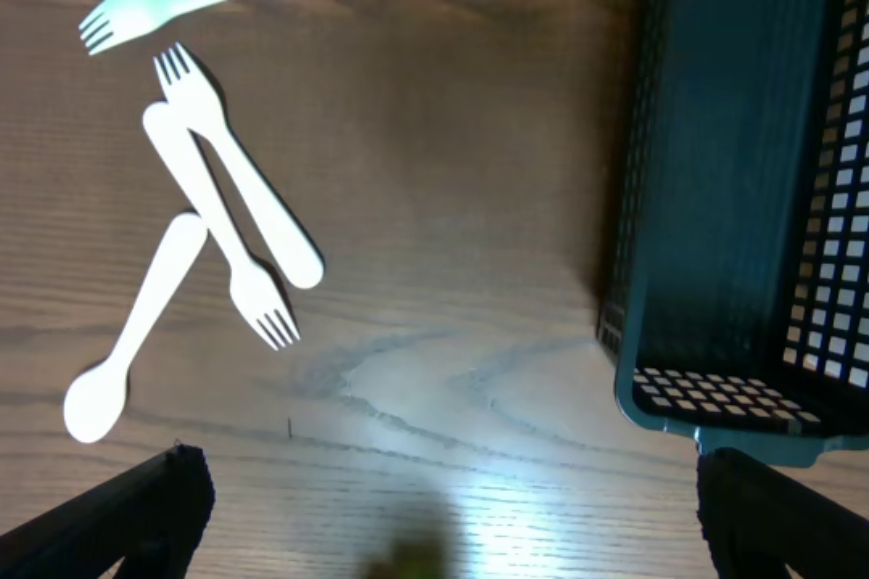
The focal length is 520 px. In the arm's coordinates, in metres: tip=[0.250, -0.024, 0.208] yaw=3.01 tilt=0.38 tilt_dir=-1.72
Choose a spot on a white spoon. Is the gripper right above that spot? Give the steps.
White spoon: at (129, 340)
Where the gripper would land: (442, 319)
Offset right in the picture ≈ -0.192 m
Offset up in the picture ≈ -0.015 m
Picture right, in the arm's axes = (cos(yaw), sin(yaw)) = (cos(3.01), sin(3.01)) = (-0.991, 0.131)
Picture up, in the arm's axes = (-sin(yaw), cos(yaw)) = (-0.131, -0.991)
Move = offset right · picture right + offset up · picture up = -0.192 · (-0.991, 0.131) + (-0.015) · (-0.131, -0.991) = (0.192, -0.010) m
New position = tip + move = (0.250, -0.024) + (0.192, -0.010) = (0.442, -0.034) m
Length of the move = √(0.192² + (-0.010)²) = 0.192 m
Lined up (within 0.02 m)? 0.192 ≥ 0.02, so no
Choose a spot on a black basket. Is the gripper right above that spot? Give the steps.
Black basket: at (765, 211)
Where the gripper would land: (442, 319)
Offset right in the picture ≈ 0.190 m
Offset up in the picture ≈ 0.066 m
Picture right, in the arm's axes = (cos(yaw), sin(yaw)) = (cos(3.01), sin(3.01)) = (-0.991, 0.131)
Picture up, in the arm's axes = (-sin(yaw), cos(yaw)) = (-0.131, -0.991)
Move = offset right · picture right + offset up · picture up = 0.190 · (-0.991, 0.131) + 0.066 · (-0.131, -0.991) = (-0.197, -0.041) m
New position = tip + move = (0.250, -0.024) + (-0.197, -0.041) = (0.053, -0.065) m
Length of the move = √((-0.197)² + (-0.041)²) = 0.201 m
Lined up (within 0.02 m)? 0.201 ≥ 0.02, so no
